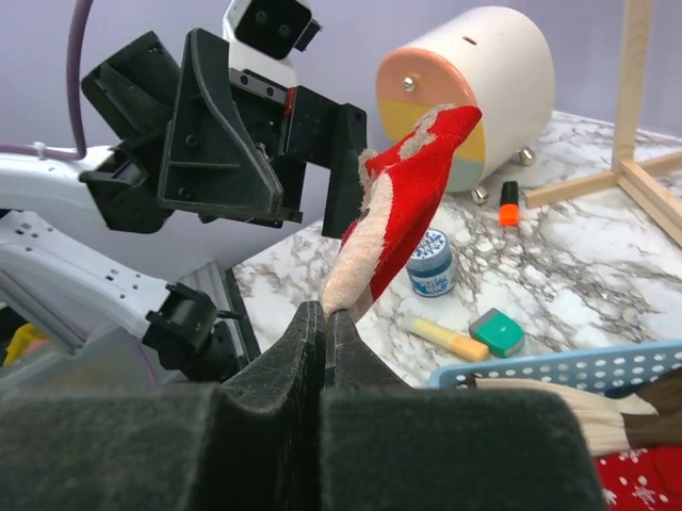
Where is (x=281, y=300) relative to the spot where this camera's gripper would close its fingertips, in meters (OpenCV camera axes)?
(-0.096, 0.049, 0.531)

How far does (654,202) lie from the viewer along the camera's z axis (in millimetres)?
528

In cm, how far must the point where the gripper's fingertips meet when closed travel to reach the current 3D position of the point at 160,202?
13.6

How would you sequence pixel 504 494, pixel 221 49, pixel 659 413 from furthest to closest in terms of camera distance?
pixel 659 413 → pixel 221 49 → pixel 504 494

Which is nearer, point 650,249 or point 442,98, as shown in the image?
point 650,249

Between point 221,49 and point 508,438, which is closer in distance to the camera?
point 508,438

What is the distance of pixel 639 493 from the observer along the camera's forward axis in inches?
11.36

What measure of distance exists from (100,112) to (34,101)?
404 mm

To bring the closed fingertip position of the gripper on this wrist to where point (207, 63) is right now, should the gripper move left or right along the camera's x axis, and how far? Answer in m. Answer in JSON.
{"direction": "left", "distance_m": 0.069}

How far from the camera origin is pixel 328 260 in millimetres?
715

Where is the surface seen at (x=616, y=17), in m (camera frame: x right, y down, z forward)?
(0.423, -0.375, 0.641)

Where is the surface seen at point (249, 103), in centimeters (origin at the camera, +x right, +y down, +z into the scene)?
(-6.3, -10.4, 27.8)

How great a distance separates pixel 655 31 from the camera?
1.975ft

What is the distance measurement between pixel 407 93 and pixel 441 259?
0.274 metres

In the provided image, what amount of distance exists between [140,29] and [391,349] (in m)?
0.580

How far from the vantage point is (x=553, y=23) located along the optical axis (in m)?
0.746

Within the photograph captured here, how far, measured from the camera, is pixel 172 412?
0.105ft

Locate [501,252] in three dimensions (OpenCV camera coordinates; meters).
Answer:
(0.223, -0.008, 0.591)

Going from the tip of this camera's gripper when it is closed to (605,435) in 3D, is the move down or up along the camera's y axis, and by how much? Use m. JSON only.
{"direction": "down", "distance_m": 0.121}

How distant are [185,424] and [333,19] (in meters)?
0.793

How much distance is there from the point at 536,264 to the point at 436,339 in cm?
17.7

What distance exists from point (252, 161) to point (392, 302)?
1.376ft

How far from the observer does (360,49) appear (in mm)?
745

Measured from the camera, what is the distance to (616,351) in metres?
0.345

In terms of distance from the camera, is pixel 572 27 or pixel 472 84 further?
pixel 572 27

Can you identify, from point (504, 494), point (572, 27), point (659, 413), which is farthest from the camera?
point (572, 27)

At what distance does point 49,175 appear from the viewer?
1.198ft
